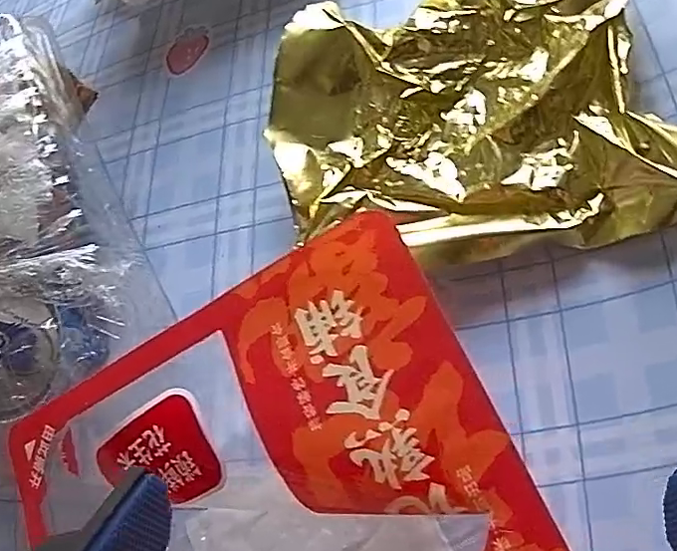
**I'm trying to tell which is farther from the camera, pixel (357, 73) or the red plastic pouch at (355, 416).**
Pixel (357, 73)

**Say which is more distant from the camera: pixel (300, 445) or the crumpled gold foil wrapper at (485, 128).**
The crumpled gold foil wrapper at (485, 128)

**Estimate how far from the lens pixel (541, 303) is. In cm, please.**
17.7 centimeters

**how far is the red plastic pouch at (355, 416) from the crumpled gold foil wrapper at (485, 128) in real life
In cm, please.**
10.7 centimeters

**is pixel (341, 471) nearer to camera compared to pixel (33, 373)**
Yep

